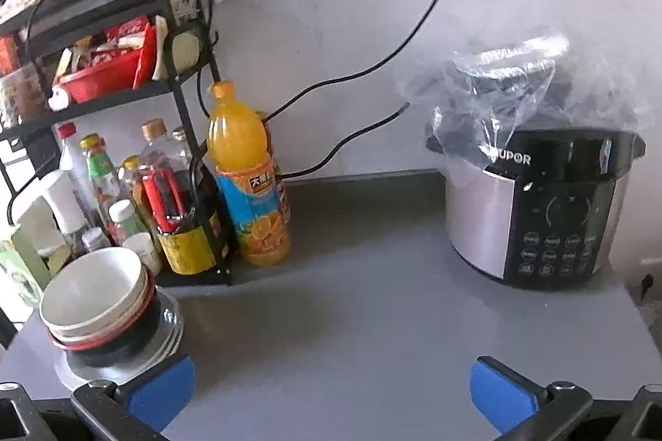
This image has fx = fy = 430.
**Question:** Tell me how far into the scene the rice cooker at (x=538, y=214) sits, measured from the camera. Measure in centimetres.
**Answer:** 44.6cm from the camera.

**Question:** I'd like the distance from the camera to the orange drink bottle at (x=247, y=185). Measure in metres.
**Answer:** Somewhere near 0.582m.

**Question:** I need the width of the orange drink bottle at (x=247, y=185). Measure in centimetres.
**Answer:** Close to 8.3cm.

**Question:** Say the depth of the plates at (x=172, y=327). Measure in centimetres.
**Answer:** Somewhere near 52.7cm.

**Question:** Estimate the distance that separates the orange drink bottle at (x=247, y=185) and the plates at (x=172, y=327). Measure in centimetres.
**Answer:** Approximately 21.8cm.

